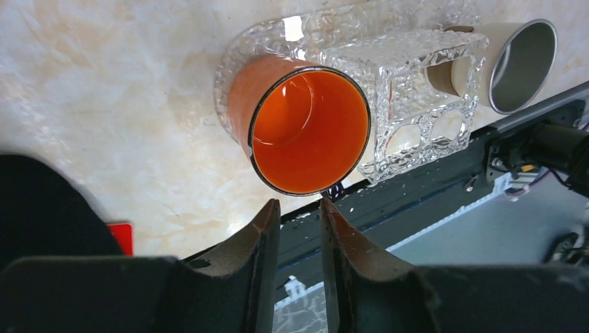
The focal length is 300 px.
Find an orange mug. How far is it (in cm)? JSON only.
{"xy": [299, 110], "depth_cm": 27.1}
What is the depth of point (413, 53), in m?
0.212
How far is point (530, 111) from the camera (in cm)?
42.5
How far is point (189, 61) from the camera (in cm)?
22.9
